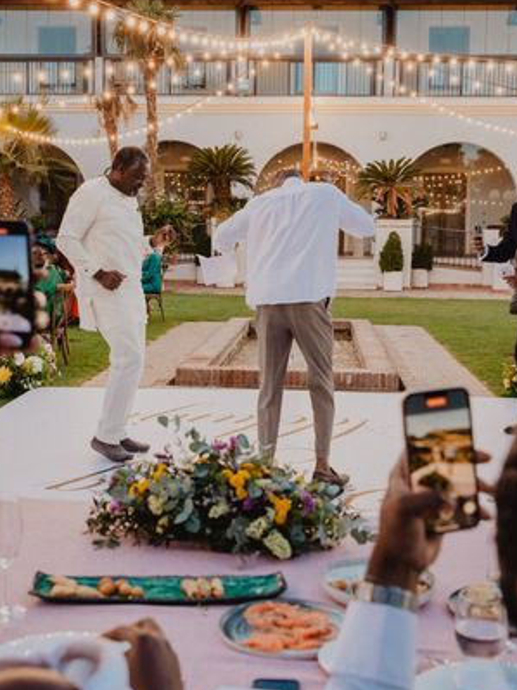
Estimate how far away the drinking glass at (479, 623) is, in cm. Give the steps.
Edge pixels: (480, 581), (480, 656)
Actual span ≈ 13.2 cm
Span in the image = 656 - 581 = 75 px
Focal length ≈ 930 px
Depth = focal length · actual span / span in the image = 930 · 13.2 / 75 = 163.7 cm
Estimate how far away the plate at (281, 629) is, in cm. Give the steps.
Edge pixels: (219, 624), (337, 632)
Actual span ≈ 24.6 cm
Span in the image = √((337 - 219)² + (632 - 624)²) = 118 px
Depth = focal length · actual span / span in the image = 930 · 24.6 / 118 = 193.9 cm
